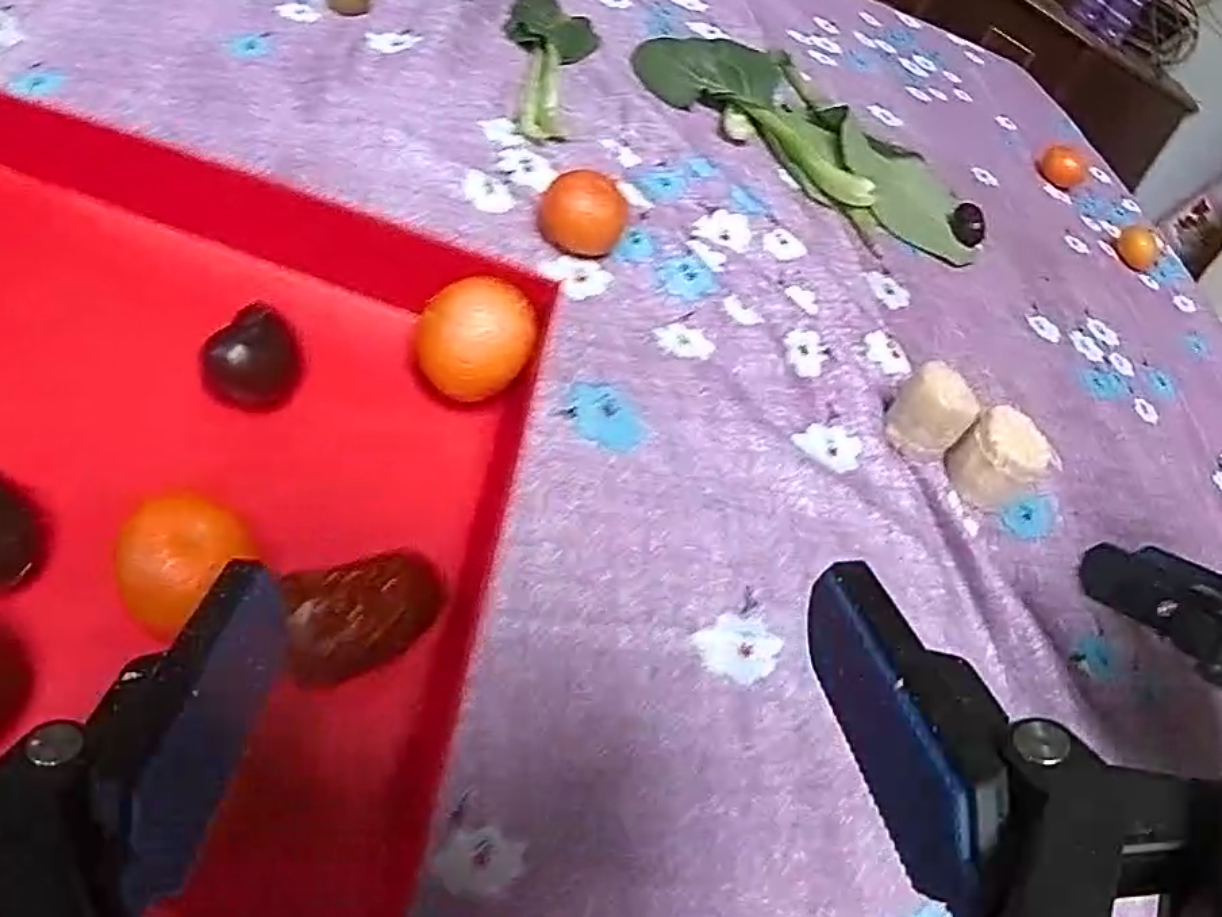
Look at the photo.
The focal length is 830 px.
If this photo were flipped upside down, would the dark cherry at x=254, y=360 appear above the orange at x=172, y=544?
no
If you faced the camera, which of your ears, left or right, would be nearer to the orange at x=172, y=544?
right
